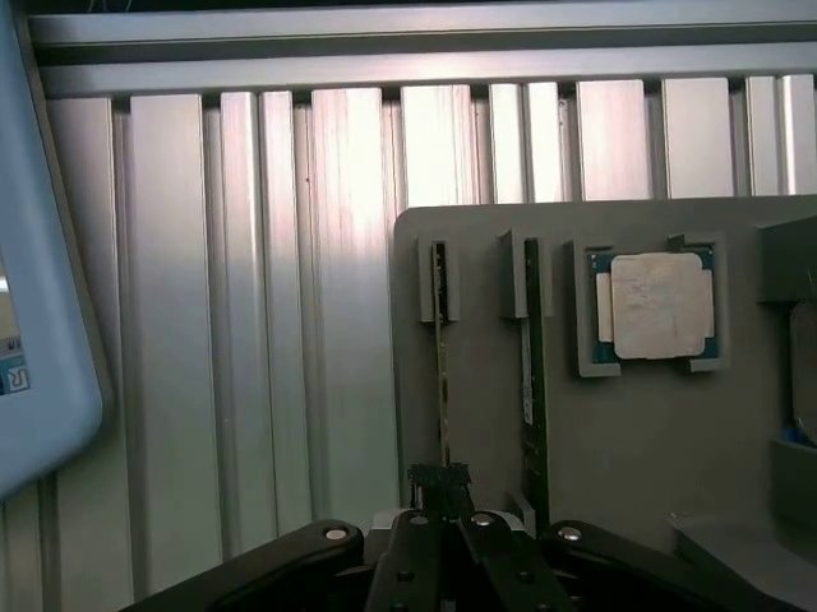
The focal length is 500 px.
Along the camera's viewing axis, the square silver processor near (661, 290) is 8 in out.
